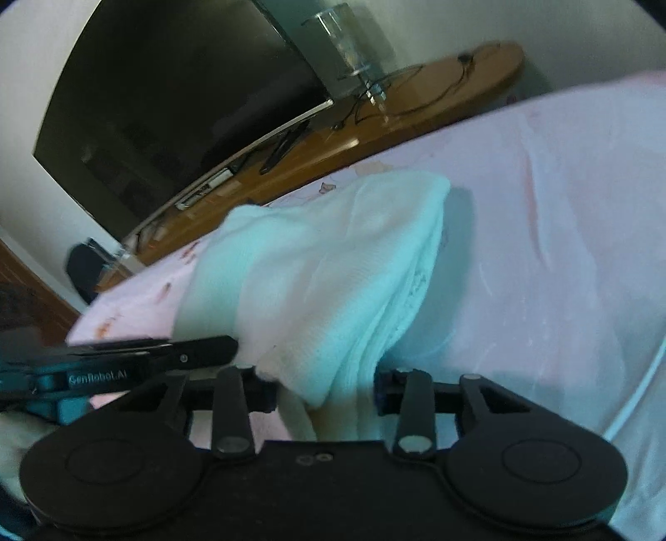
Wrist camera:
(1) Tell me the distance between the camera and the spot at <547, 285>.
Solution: 12.5 centimetres
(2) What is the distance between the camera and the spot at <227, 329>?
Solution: 18.4 centimetres
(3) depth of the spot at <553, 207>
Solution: 14.6 centimetres
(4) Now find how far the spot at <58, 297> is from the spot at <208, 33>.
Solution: 327.8 centimetres
